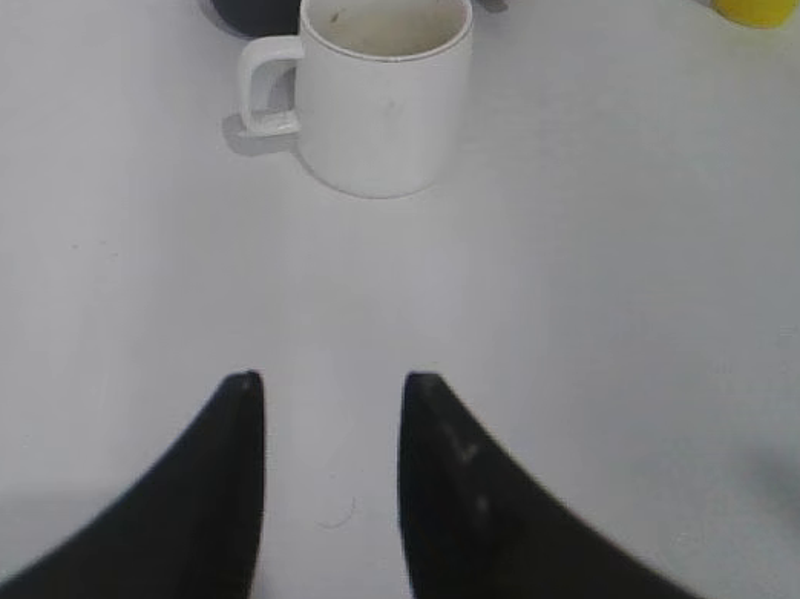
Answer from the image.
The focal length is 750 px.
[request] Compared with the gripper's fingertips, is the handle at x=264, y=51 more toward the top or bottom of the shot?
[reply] The handle at x=264, y=51 is nearer the top of the shot than the gripper's fingertips.
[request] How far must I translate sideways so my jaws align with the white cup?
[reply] It's 22 mm to the right.
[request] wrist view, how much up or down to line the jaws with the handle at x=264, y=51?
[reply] Jog 22 mm up.
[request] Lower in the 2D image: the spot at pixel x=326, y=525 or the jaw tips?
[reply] The spot at pixel x=326, y=525 is lower in the 2D image.
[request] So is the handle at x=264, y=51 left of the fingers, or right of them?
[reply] I'm going with left.
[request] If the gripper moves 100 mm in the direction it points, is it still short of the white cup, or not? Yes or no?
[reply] yes
